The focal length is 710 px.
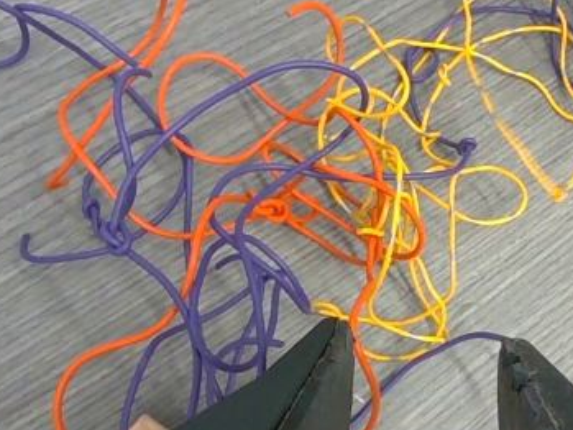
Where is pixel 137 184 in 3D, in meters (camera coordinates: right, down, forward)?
(-0.043, -0.009, 0.229)

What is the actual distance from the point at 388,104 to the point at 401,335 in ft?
0.26

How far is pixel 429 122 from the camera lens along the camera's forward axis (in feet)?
0.80

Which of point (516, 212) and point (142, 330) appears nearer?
point (142, 330)

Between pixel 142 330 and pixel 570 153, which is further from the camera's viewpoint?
pixel 570 153

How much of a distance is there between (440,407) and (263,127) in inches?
4.22

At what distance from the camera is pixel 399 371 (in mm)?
221

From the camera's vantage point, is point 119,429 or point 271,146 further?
point 271,146

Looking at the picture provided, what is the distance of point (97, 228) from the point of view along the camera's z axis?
22.3 cm

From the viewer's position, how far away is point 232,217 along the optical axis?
0.750ft

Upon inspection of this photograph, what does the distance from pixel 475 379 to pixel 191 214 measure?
10.5cm

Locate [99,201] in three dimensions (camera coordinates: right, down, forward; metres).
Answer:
(-0.054, -0.004, 0.227)

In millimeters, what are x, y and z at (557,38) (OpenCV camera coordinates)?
(102, -68, 259)

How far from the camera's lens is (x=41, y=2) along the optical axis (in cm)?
23.9

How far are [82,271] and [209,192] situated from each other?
0.04m

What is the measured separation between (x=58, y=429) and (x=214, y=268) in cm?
6.1

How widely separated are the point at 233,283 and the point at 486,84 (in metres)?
0.11

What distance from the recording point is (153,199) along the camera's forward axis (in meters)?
0.23

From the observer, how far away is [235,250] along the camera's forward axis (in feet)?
0.74

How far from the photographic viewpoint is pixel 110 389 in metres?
0.21

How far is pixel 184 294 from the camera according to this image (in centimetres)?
21.9
